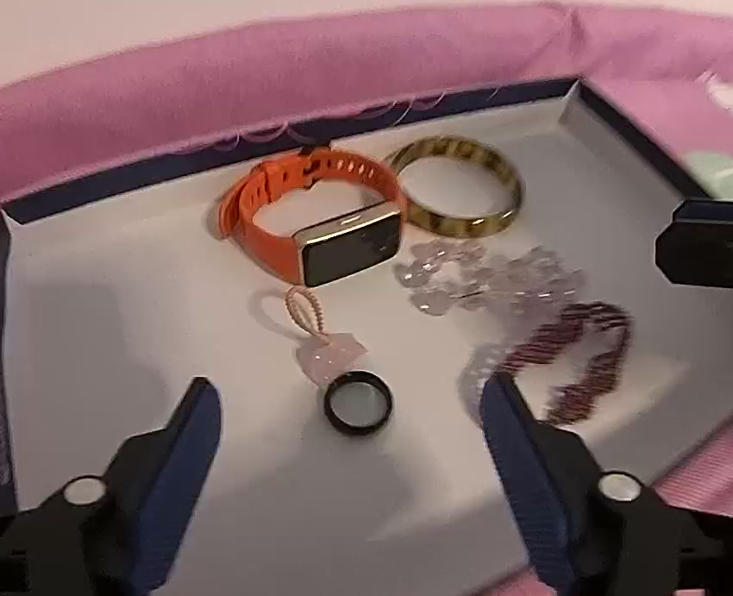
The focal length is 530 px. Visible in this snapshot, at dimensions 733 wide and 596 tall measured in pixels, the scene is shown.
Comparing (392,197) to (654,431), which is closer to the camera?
(654,431)

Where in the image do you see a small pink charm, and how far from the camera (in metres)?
(330, 359), 0.176 metres

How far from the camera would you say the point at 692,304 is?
204 mm

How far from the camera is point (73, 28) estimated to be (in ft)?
0.70

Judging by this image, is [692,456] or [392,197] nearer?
[692,456]

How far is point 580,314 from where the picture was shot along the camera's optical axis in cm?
19.0

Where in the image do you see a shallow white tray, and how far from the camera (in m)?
(87, 316), 0.179 m

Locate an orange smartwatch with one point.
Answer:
[311,225]

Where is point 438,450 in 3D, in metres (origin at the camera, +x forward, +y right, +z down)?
(0.161, 0.023, 0.048)

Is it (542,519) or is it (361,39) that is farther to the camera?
(361,39)

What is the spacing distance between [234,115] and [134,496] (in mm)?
227

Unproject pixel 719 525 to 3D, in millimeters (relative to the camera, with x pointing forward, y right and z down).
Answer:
(71, 61, 41)

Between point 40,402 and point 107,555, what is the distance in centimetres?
11.6

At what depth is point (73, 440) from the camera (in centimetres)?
15.0

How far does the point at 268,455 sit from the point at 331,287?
0.07 m

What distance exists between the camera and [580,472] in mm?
83

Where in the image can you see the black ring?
(360, 404)

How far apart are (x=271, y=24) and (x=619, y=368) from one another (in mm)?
237

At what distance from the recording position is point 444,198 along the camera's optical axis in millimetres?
232

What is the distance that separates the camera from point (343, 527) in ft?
0.48

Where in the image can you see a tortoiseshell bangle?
[462,197]

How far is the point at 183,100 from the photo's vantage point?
0.24 meters
